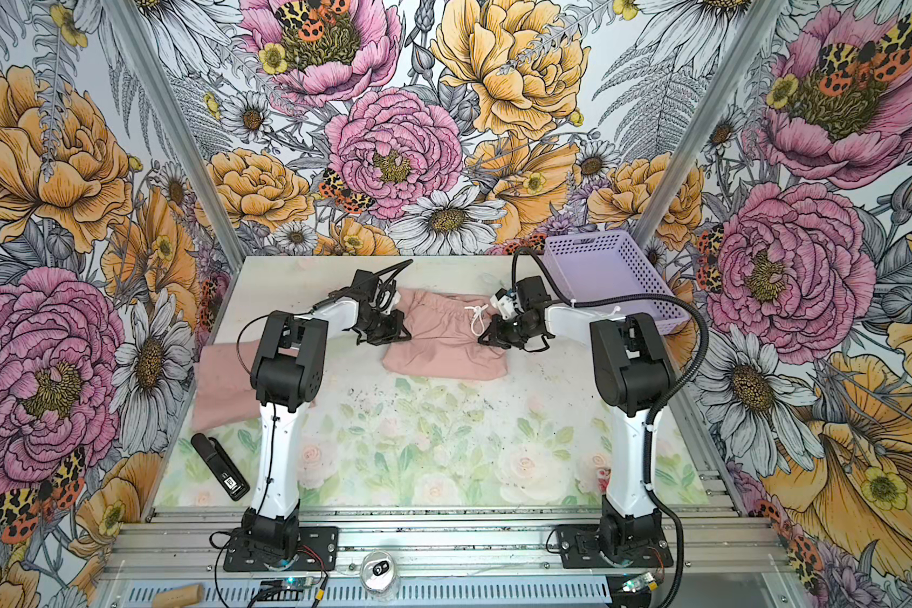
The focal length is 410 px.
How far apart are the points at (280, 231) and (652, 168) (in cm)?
102.6
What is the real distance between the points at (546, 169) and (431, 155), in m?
0.296
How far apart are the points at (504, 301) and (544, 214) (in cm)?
32.2
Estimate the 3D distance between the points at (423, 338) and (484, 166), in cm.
46.3
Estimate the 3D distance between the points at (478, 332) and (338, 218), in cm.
50.9
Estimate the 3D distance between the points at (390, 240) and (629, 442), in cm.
82.8
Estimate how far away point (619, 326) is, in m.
0.638
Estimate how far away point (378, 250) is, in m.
1.261
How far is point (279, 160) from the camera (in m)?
1.025
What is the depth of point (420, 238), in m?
1.226
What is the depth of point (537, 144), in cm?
99.9
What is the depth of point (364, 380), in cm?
97.3
